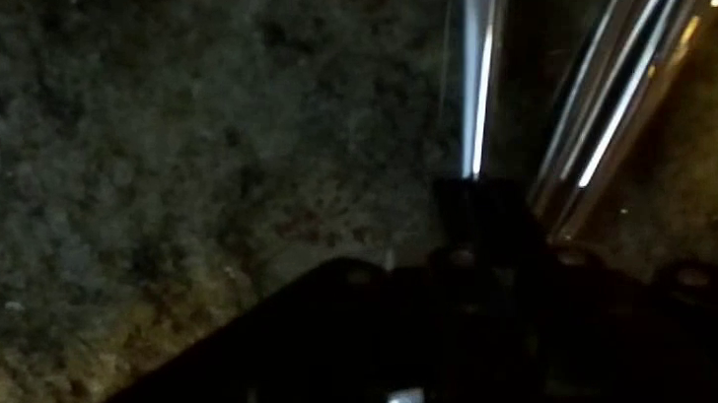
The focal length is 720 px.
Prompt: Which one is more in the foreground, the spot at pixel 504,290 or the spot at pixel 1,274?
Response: The spot at pixel 504,290.

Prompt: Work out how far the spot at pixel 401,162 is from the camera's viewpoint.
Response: 7.4 inches.

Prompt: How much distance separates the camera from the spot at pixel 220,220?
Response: 7.5 inches.

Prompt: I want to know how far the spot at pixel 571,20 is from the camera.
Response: 6.9 inches.

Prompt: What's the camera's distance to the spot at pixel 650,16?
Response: 6.6 inches.

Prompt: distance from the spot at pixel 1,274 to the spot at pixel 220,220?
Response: 2.4 inches.

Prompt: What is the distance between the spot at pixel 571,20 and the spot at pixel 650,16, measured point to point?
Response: 0.7 inches.

